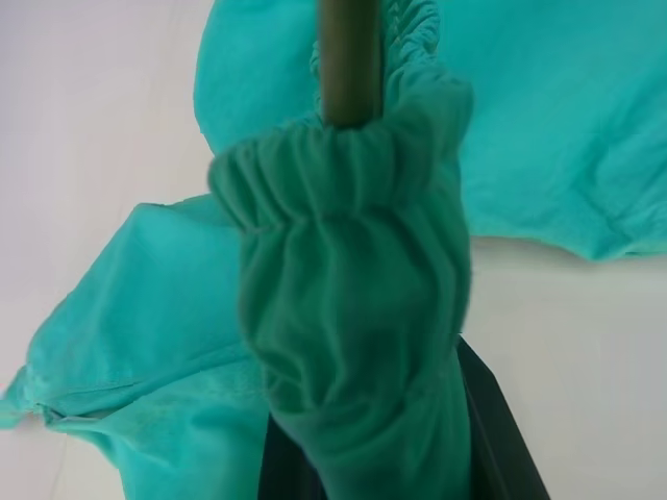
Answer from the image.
Straight-line distance, the spot at 57,409 to the spot at 627,221 (millimetres)? Number only. -> 224
Could you estimate how far the spot at 644,228 is from the camera (millimetres)? Number only. -> 144
Tell which is farther away: the spot at 149,376 or the spot at 471,363. -> spot at 149,376
How far into the scene is the spot at 597,391, counting from the camera (millimetres)? Number only. -> 141
Say the depth of the spot at 627,221. Use millimetres. Number only. -> 146
